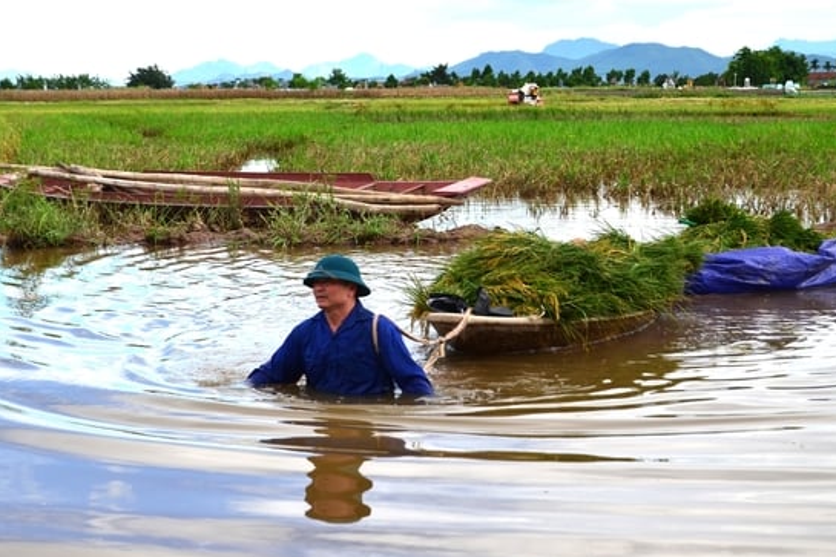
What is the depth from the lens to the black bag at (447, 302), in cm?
577.0
